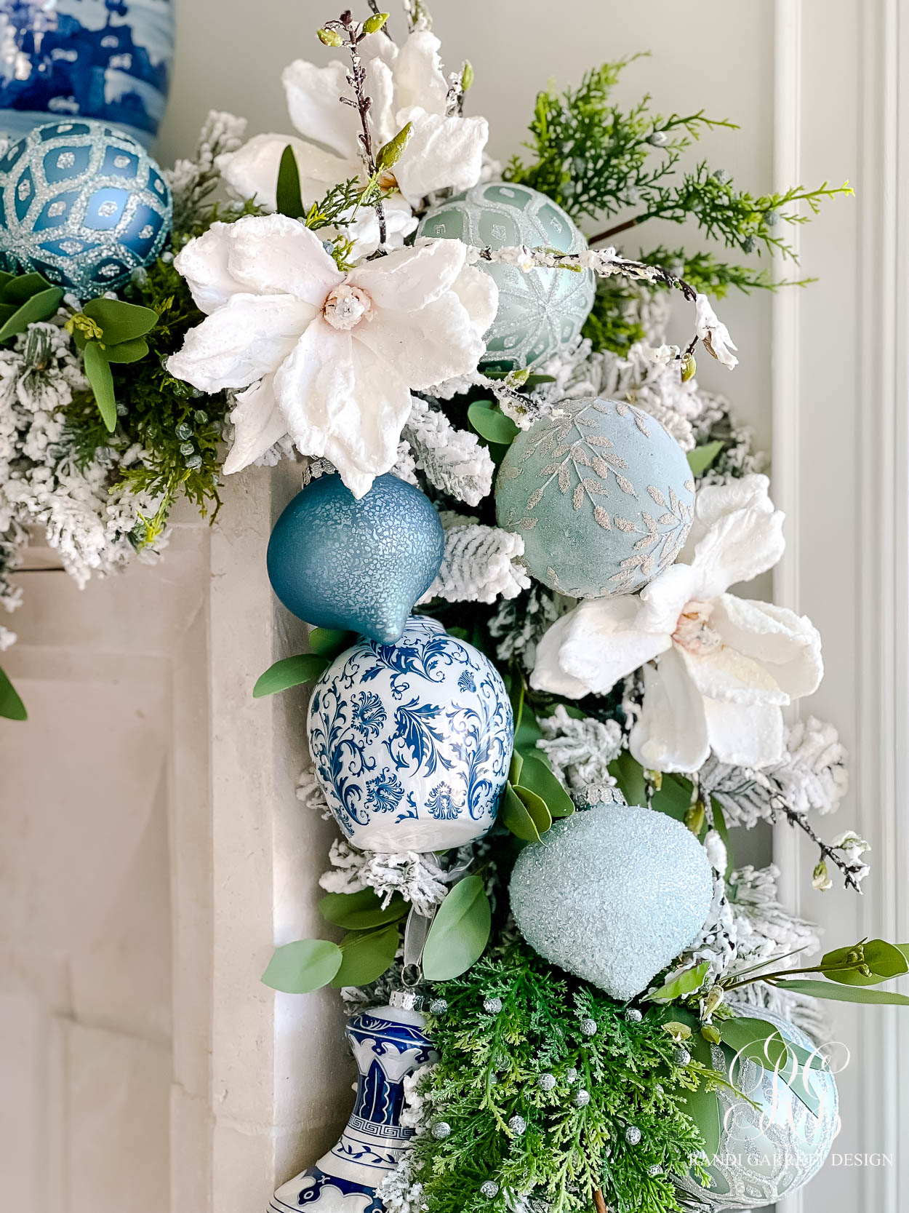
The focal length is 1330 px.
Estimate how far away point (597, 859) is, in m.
0.68
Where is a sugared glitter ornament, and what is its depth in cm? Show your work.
Location: (612, 894)
Edge pixels: (515, 914), (712, 875)
Size in the image = √((712 - 515)² + (914 - 875)²) = 201 px
Real size ≈ 10.1 cm
Depth = focal length · real size / size in the image = 1330 · 10.1 / 201 = 66.8 cm
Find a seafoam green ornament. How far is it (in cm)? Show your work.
Location: (595, 496)
Edge pixels: (554, 409), (639, 589)
Size in the image = √((639 - 554)² + (589 - 409)²) = 199 px
Real size ≈ 9.9 cm
Depth = focal length · real size / size in the image = 1330 · 9.9 / 199 = 66.2 cm
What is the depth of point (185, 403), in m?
0.70
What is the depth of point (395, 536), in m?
0.66
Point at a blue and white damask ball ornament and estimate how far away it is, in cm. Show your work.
Location: (411, 741)
Edge pixels: (411, 848), (414, 615)
Size in the image = √((414 - 411)² + (848 - 615)²) = 233 px
Real size ≈ 12.0 cm
Depth = focal length · real size / size in the image = 1330 · 12.0 / 233 = 68.5 cm
